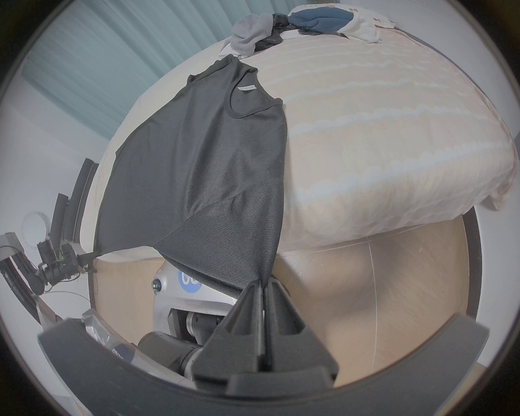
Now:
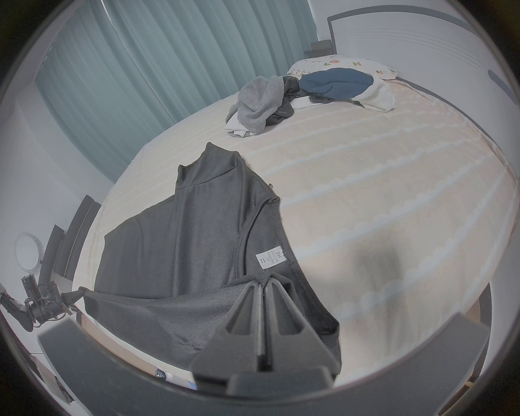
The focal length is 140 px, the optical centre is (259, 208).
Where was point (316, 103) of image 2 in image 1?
[304, 35]
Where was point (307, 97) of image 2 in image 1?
[296, 30]
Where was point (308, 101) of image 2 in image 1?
[297, 33]
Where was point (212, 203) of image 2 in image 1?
[206, 97]
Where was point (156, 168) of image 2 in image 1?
[157, 102]
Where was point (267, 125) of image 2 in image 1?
[257, 50]
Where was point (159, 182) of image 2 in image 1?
[160, 107]
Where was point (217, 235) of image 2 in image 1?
[209, 111]
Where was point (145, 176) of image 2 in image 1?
[146, 111]
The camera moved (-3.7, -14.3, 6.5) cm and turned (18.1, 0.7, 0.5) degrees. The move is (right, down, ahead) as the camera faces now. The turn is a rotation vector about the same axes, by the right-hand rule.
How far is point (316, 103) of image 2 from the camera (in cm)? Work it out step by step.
In image 1: (304, 35)
Lens distortion: too large to triangulate
Depth: about 36.6 cm
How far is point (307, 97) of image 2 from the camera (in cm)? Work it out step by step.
In image 1: (296, 30)
Lens distortion: too large to triangulate
Depth: about 37.1 cm
